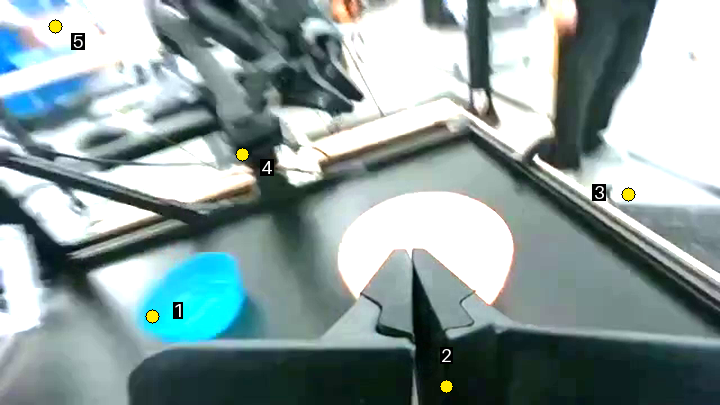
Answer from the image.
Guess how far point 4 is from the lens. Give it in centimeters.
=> 59.4 cm
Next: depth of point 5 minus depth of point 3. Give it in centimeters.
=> 130.3 cm
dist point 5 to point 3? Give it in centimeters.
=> 395.0 cm
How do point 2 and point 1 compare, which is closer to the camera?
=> point 2
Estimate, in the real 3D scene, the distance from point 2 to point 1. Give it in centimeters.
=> 49.0 cm
